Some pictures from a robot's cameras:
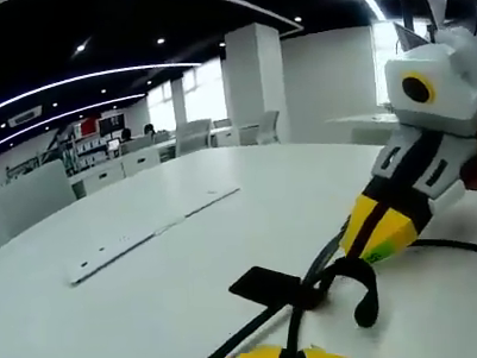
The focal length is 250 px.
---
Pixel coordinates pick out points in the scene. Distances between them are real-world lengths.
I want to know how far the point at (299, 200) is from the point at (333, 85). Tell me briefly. I'd say 496.9 centimeters.
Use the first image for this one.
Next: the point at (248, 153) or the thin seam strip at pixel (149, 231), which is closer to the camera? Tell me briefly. The thin seam strip at pixel (149, 231) is nearer.
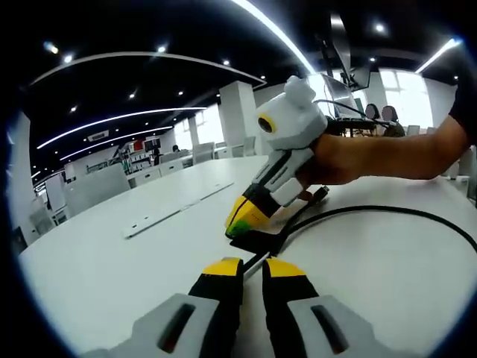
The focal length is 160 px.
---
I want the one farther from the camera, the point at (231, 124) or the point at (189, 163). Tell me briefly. The point at (231, 124) is farther.
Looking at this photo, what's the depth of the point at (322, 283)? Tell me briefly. 9.5 centimeters from the camera.
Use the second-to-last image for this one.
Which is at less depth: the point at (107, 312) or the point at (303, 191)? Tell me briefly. The point at (107, 312), I think.
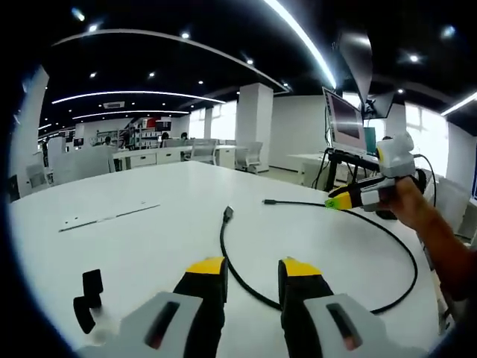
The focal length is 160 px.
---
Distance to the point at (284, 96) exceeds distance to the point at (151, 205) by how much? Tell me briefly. The gap is 437.2 centimeters.
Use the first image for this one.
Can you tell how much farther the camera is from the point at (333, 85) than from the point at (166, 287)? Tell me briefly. Close to 435.1 centimeters.
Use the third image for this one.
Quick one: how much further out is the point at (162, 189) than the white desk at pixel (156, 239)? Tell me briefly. The gap is 23.3 centimeters.
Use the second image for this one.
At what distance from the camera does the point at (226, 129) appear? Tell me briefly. Roughly 455.1 centimeters.
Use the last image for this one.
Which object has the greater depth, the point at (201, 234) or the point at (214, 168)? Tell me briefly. Looks like the point at (214, 168).
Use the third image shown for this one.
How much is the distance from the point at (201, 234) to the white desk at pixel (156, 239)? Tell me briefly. They're about 7.9 centimeters apart.
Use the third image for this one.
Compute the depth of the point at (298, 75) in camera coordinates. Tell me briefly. 321.7 centimeters, roughly.
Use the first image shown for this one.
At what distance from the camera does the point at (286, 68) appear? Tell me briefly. 507.3 centimeters, roughly.
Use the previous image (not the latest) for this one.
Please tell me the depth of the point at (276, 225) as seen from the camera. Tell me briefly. Around 19.3 centimeters.
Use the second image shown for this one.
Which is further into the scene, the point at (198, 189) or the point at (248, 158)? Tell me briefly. It would be the point at (248, 158).
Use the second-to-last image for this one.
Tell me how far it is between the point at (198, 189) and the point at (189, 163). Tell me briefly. Close to 242.3 centimeters.
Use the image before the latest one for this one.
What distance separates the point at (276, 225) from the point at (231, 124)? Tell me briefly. Best guess: 460.8 centimeters.
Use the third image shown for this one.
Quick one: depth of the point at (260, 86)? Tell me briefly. The depth is 385.8 centimeters.
